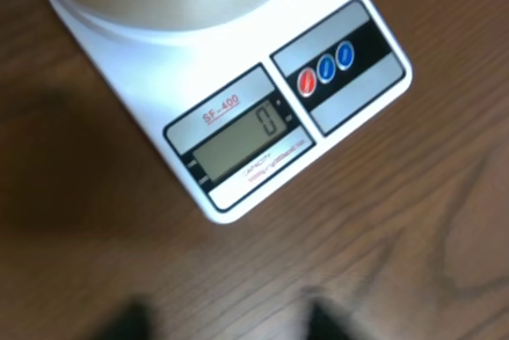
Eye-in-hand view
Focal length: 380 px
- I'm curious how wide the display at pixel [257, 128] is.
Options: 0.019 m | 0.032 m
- 0.019 m
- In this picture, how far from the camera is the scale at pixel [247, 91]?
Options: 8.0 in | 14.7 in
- 8.0 in
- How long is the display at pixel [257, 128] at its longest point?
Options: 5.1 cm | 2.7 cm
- 5.1 cm
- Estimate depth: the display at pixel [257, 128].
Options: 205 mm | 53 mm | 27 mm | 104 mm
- 205 mm
